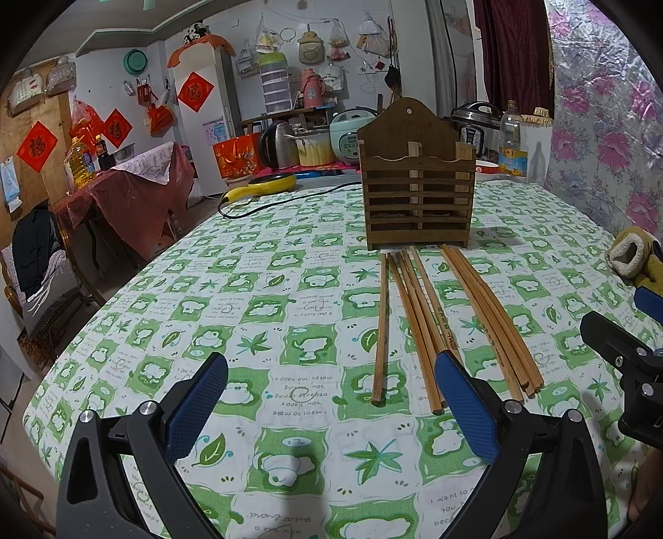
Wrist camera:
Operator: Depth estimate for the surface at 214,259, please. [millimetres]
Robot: 349
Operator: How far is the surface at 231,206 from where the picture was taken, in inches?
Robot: 24.9
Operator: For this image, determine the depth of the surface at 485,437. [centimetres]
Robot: 6.0
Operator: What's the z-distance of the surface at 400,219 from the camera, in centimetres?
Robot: 30.2
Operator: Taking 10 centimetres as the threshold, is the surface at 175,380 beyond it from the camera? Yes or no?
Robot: yes
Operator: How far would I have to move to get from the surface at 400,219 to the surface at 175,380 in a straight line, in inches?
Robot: 11.7
